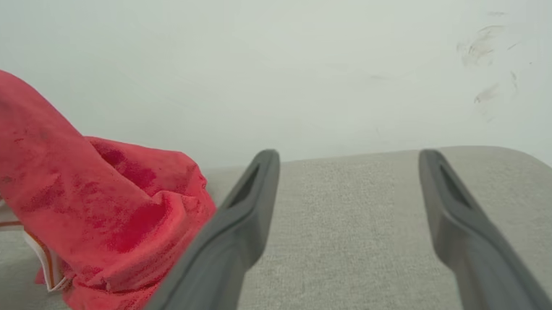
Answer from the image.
What's the range from the camera to the garment at pixel x=65, y=201?
=> Approximately 28.2 centimetres.
What's the spatial distance between the spot at pixel x=383, y=219 and the spot at pixel x=264, y=5?
=> Roughly 39.1 centimetres.
How far do you reckon the garment at pixel x=65, y=201 is from the spot at pixel x=253, y=234?
=> I get 24.3 centimetres.
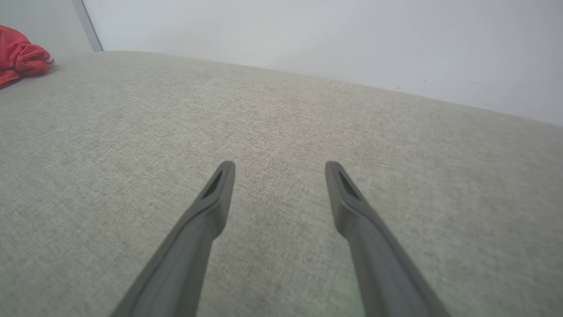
What's the range from the camera to the pale wall at pixel x=306, y=30?
=> Approximately 43.6 centimetres.
What's the spatial distance between the spot at pixel x=320, y=305 and the pale wall at pixel x=306, y=30?
=> Roughly 46.5 centimetres.
How far do you reckon the spot at pixel x=54, y=206 is from the spot at pixel x=505, y=210?
=> I get 25.4 centimetres.
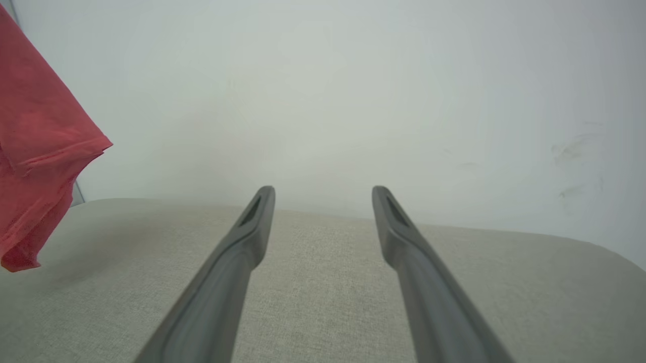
What's the range from the camera to the spot at pixel x=541, y=146?
=> Approximately 48.4 centimetres.
What's the spatial distance between the spot at pixel x=338, y=239 and the spot at pixel x=562, y=318?
=> Roughly 27.4 centimetres.
How far do you reckon the spot at pixel x=138, y=160 is from the spot at pixel x=110, y=188?
=> I get 19.5 centimetres.
